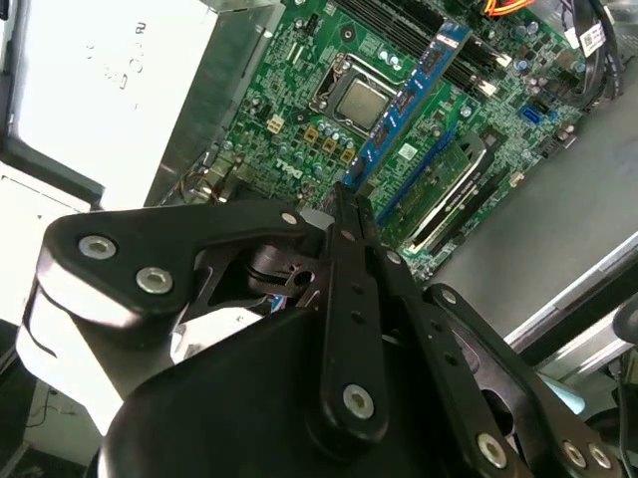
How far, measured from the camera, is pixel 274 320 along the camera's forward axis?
8.6 cm

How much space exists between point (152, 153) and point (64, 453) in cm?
262.3

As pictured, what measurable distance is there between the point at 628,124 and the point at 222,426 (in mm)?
335

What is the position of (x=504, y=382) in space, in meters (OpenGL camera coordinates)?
(0.048, -0.038, -0.100)

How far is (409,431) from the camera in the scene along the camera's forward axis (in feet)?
0.241

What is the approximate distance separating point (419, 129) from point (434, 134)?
0.014m

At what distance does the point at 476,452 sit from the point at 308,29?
1.001ft

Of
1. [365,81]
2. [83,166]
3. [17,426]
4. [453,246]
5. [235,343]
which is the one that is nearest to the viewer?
[235,343]

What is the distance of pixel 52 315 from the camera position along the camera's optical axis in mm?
74

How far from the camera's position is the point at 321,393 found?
6.4 cm

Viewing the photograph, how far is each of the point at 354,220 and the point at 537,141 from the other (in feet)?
0.860

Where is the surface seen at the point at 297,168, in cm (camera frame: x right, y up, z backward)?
(-1.8, 6.1, -36.2)

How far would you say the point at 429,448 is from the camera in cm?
7.2

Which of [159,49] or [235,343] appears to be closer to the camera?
[235,343]

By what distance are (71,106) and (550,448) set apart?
0.785ft

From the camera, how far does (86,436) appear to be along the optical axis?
2.052 metres

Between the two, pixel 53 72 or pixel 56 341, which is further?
pixel 53 72

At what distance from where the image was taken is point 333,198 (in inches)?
6.20

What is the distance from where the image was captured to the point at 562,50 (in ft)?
0.963

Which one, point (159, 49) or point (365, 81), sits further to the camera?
point (365, 81)

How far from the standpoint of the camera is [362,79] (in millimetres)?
313

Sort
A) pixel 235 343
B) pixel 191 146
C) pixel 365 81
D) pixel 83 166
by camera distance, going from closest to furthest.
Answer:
pixel 235 343 < pixel 83 166 < pixel 191 146 < pixel 365 81

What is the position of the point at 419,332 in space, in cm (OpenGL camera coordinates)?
(2.4, -2.3, -9.3)
